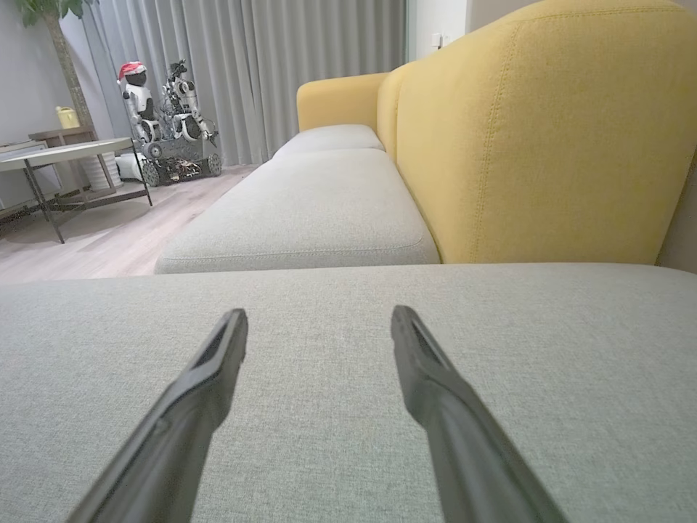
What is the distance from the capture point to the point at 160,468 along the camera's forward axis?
0.057 m

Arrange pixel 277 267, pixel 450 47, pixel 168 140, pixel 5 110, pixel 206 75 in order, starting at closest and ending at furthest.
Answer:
pixel 277 267, pixel 450 47, pixel 5 110, pixel 168 140, pixel 206 75

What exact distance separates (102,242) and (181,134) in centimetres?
176.1

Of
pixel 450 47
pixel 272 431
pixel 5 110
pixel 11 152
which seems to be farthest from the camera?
pixel 5 110

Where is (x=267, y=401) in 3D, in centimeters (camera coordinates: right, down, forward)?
(-6.0, 10.4, 25.3)

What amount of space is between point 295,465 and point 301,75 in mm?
3767

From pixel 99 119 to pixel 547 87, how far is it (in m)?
4.156

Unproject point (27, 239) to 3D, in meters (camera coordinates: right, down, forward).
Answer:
(-1.903, -0.141, 1.936)

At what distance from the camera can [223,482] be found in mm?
200

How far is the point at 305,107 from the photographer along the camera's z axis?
2806mm

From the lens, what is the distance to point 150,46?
10.979 feet

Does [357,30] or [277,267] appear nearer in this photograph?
[277,267]

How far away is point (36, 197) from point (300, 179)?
2.314m

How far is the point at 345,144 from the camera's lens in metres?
1.758

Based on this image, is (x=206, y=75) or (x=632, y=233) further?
(x=206, y=75)

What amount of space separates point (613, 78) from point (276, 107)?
3.498 meters

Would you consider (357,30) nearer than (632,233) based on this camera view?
No

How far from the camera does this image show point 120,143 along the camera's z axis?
203.3 centimetres

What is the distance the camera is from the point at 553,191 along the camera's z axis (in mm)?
531

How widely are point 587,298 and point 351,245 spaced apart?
365 mm

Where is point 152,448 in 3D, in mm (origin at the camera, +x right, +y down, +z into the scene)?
(-36, 34, 59)

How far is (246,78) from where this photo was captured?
346.0 centimetres

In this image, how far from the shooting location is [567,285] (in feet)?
1.332
